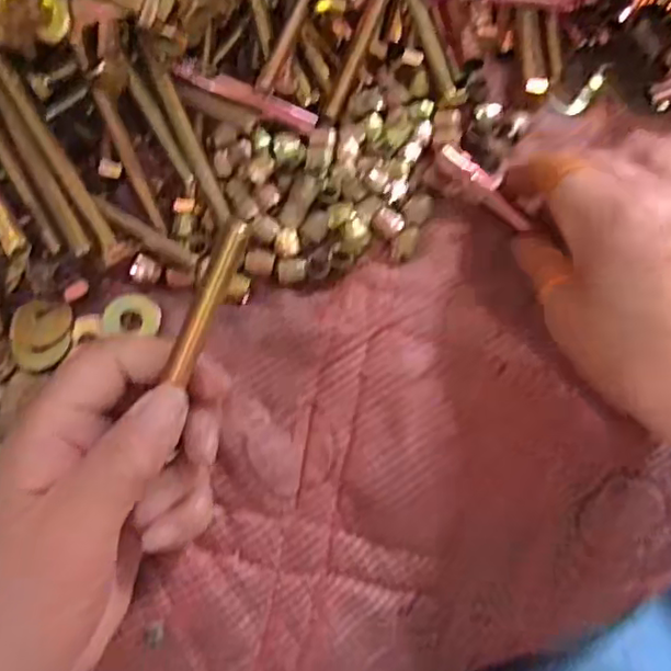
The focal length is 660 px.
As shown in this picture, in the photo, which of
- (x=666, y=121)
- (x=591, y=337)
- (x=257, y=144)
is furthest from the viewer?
(x=666, y=121)

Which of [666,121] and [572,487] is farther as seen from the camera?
[666,121]

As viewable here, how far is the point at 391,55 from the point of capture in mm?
335

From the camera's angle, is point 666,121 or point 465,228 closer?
point 465,228

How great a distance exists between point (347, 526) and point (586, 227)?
0.147 meters

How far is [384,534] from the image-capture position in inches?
11.04

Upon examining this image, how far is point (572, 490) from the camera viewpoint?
0.293 m

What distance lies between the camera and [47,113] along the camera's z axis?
0.272 metres

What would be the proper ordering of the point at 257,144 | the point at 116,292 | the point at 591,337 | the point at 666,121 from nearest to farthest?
the point at 591,337 < the point at 116,292 < the point at 257,144 < the point at 666,121

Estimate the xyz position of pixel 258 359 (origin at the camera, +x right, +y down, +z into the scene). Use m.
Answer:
(-0.033, 0.009, 0.282)

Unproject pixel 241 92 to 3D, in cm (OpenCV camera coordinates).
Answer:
(-4.6, -11.9, 30.9)

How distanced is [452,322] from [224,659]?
16.2cm

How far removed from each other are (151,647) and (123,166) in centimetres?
19.7

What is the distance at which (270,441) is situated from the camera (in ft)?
0.901

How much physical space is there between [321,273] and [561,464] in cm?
12.6

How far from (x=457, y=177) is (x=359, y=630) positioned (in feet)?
0.664

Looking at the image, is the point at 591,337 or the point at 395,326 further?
the point at 395,326

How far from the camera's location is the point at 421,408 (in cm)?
28.4

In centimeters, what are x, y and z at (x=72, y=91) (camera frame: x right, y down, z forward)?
(-11.9, -11.0, 27.8)

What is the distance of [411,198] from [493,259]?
48 millimetres

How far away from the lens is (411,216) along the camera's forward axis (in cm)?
30.8

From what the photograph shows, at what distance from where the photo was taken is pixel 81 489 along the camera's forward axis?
0.203 m

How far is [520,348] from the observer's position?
0.986 feet
